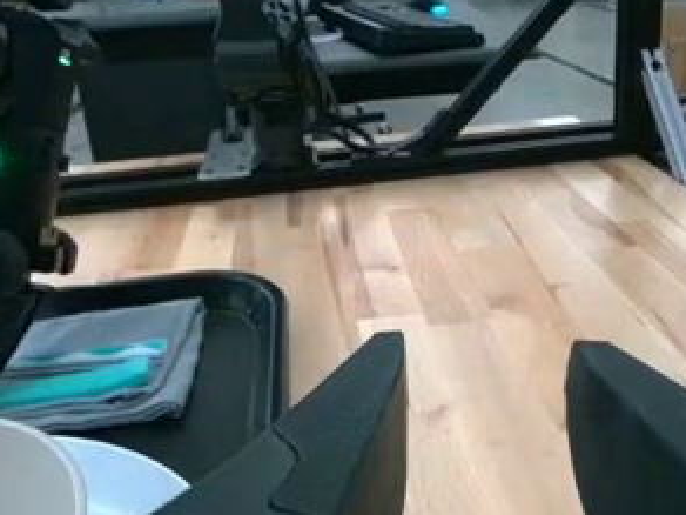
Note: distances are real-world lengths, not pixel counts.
Judging from the image, how far is the spot at pixel <132, 504> from the spot at pixel <36, 365>?
17 cm.
In this picture, how far from the camera is the spot at pixel <440, 330>?
48 cm.
I'm checking: the spot at pixel <149, 5> further than 52 cm from the camera?
Yep.
The spot at pixel <132, 504> is less than 40 cm from camera, true?
Yep.
